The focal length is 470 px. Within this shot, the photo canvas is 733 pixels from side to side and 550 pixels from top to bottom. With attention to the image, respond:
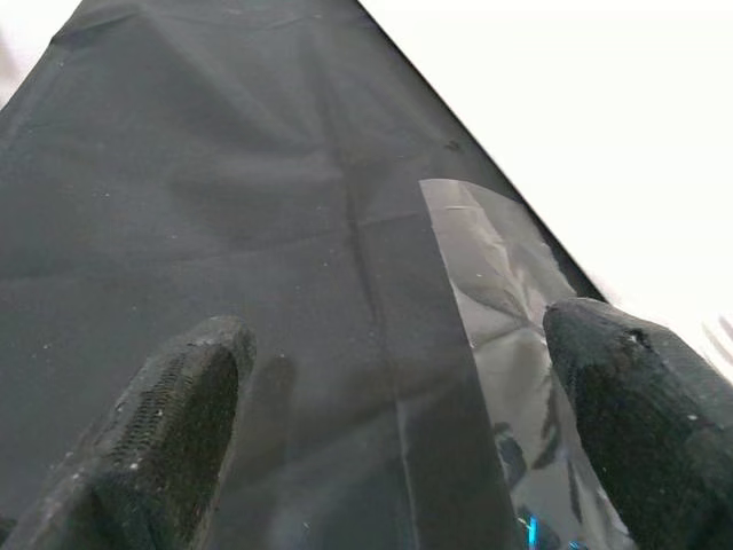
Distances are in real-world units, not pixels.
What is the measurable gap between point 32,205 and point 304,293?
0.417 feet

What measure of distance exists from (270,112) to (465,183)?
11.3 cm

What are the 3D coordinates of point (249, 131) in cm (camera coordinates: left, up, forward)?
(6.2, 7.4, 23.8)

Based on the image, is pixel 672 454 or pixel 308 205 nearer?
pixel 672 454

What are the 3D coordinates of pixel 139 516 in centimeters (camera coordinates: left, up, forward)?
(3.1, -3.2, 6.1)

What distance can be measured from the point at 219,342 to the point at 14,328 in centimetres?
12.1

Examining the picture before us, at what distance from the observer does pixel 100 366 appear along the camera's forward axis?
0.151 m

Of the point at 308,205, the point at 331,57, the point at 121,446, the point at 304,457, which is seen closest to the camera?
the point at 121,446

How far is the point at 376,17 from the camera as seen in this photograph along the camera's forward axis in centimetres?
32.4

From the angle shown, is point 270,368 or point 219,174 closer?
point 270,368

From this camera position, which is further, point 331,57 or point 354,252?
point 331,57

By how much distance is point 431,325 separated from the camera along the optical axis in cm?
17.3

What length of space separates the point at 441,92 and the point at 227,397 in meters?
0.248

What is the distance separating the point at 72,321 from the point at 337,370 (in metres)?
0.094

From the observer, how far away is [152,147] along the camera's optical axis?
0.228m

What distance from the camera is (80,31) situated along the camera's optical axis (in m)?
0.296

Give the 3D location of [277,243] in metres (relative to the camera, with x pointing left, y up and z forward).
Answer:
(0.038, 0.013, 0.189)

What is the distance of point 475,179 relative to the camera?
0.731 ft

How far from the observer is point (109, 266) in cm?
17.7

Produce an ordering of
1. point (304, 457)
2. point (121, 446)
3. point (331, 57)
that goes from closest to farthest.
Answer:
point (121, 446) → point (304, 457) → point (331, 57)

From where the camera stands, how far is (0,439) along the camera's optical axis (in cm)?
13.7

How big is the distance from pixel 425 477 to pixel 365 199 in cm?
11.8

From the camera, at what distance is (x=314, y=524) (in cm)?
13.1
